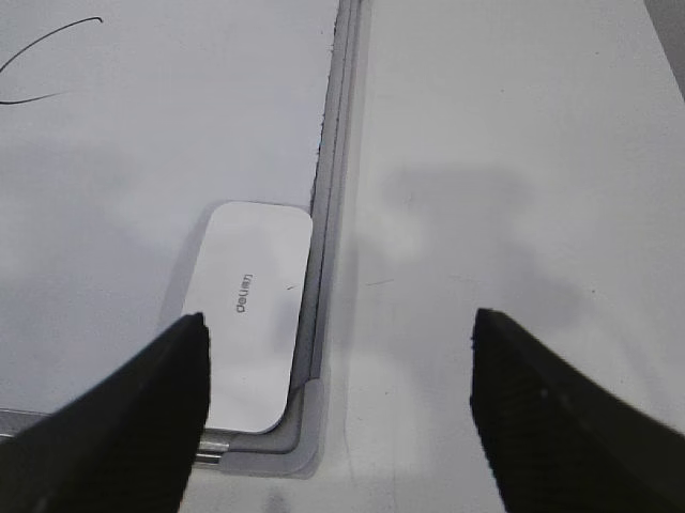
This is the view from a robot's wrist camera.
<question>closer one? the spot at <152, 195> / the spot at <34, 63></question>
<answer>The spot at <152, 195>.</answer>
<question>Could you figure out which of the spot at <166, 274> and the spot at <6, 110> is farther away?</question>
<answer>The spot at <6, 110>.</answer>
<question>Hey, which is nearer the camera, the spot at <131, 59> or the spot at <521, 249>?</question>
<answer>The spot at <521, 249>.</answer>
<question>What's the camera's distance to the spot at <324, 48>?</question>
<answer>43.6 cm.</answer>
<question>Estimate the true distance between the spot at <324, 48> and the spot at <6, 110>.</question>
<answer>24.3 cm.</answer>
